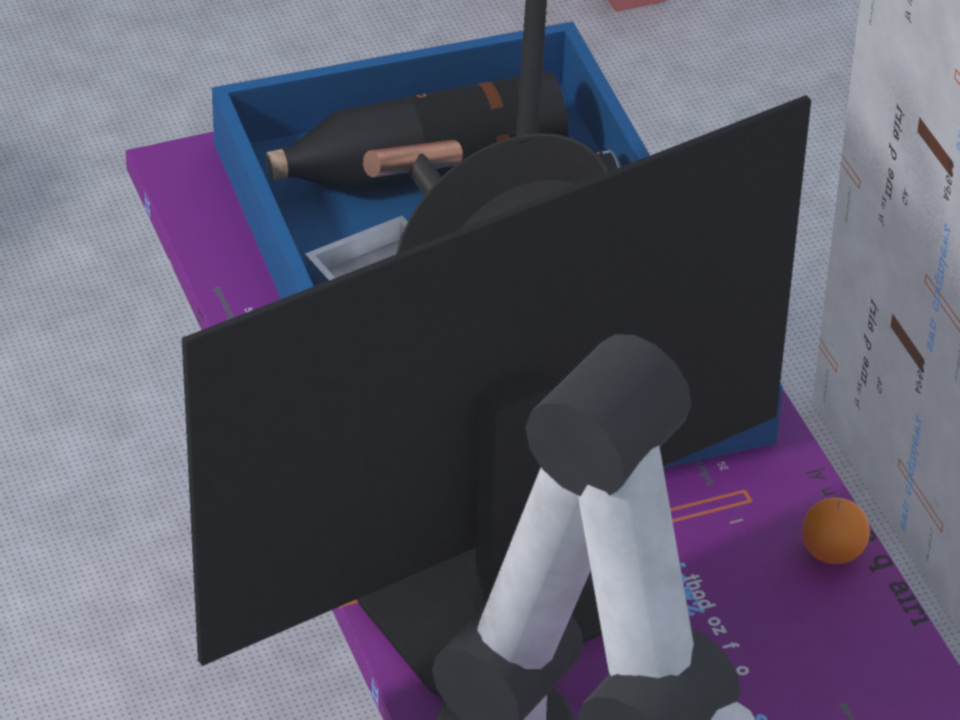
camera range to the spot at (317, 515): 2.92 m
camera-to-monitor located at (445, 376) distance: 2.91 m
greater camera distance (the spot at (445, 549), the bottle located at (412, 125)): the bottle located at (412, 125)
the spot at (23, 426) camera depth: 4.24 m
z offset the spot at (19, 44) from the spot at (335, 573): 1.82 m
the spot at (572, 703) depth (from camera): 3.06 m
